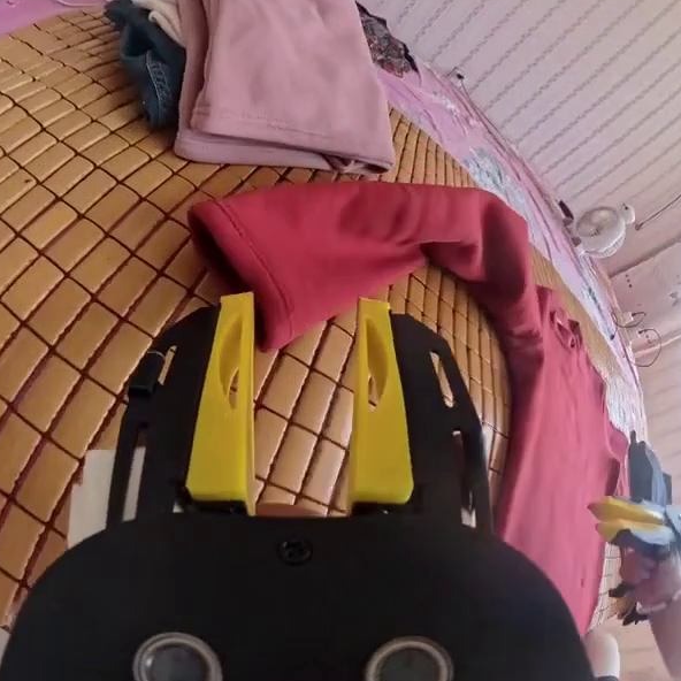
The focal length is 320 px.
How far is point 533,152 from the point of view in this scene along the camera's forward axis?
146.4cm

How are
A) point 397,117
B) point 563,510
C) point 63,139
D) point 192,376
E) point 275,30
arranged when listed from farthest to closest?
point 397,117
point 563,510
point 275,30
point 63,139
point 192,376

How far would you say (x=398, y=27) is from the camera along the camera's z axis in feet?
3.65

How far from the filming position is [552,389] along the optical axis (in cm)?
44.9

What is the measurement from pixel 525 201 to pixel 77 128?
3.645ft

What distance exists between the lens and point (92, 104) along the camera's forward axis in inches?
7.17

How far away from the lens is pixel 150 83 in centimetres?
17.9

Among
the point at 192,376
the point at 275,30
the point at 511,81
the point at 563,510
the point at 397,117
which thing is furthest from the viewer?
the point at 511,81

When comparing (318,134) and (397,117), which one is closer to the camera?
(318,134)

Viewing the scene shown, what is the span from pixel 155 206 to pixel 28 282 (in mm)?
107

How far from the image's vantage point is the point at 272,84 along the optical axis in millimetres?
211

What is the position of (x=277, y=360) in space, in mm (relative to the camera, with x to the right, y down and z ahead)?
(-42, 14, 216)

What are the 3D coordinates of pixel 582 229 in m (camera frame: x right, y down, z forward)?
(1.038, -0.423, 1.105)

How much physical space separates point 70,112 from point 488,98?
1.87 m

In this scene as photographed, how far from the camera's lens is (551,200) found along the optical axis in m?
1.25

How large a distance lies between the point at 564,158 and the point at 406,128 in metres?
1.58

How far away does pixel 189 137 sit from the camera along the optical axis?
20.6 centimetres

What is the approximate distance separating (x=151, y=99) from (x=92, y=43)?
19.1 centimetres

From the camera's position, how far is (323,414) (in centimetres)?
22.2

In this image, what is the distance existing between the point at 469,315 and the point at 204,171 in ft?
1.10

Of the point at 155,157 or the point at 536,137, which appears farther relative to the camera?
the point at 536,137

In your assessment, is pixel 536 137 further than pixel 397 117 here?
Yes

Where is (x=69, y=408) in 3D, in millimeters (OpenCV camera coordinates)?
(-142, 42, 134)
